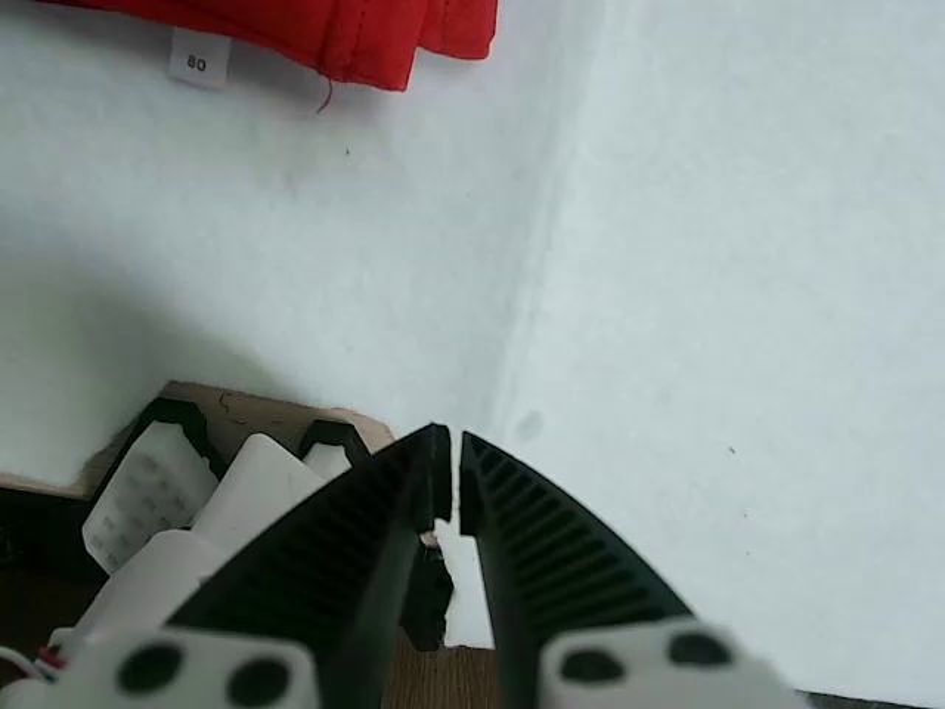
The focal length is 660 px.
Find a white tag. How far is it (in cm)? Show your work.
Position in the image: (198, 52)
Endpoints: (170, 55), (227, 62)
Apparent size = √((227 - 170)² + (62 - 55)²) = 57 px
Actual size ≈ 1.5 cm
Distance from the camera = focal length · actual size / apparent size = 660 · 1.5 / 57 = 17.4 cm
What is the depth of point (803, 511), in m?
0.229
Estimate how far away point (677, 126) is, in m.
0.175
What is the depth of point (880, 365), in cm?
20.3
